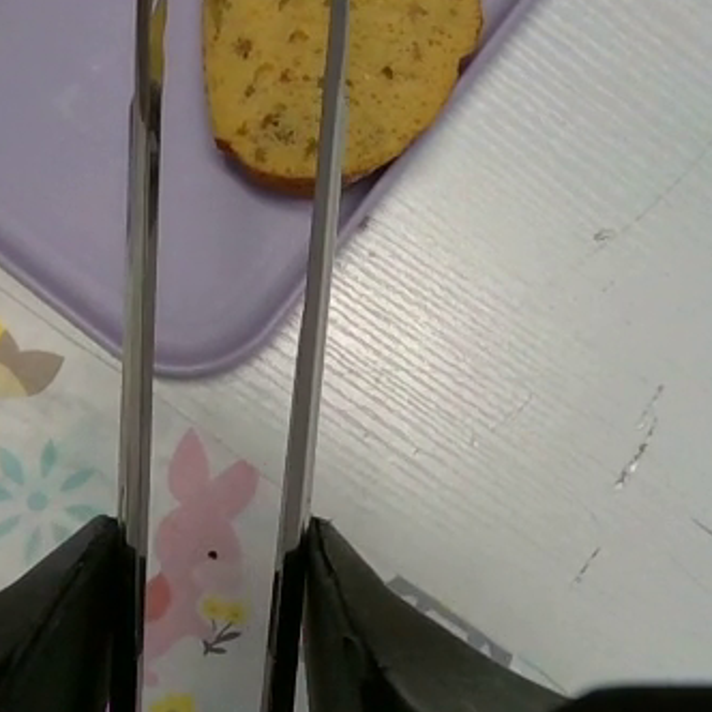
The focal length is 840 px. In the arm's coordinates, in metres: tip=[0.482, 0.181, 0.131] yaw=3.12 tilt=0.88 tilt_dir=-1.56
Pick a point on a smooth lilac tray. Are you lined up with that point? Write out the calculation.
Smooth lilac tray: pixel (54, 153)
Where the gripper would land, going straight down: (238, 495)
Error right in the picture ≈ -0.057 m
Error up in the picture ≈ 0.104 m
Picture right, in the arm's axes = (cos(yaw), sin(yaw)) = (cos(3.12), sin(3.12)) = (-1.000, 0.022)
Picture up, in the arm's axes = (-sin(yaw), cos(yaw)) = (-0.022, -1.000)
Move = error right · picture right + error up · picture up = -0.057 · (-1.000, 0.022) + 0.104 · (-0.022, -1.000) = (0.055, -0.105) m
Goal = tip + move = (0.482, 0.181) + (0.055, -0.105) = (0.537, 0.076) m
Length of the move = √(0.055² + (-0.105)²) = 0.119 m
Lined up (within 0.02 m)? 0.119 ≥ 0.02, so no
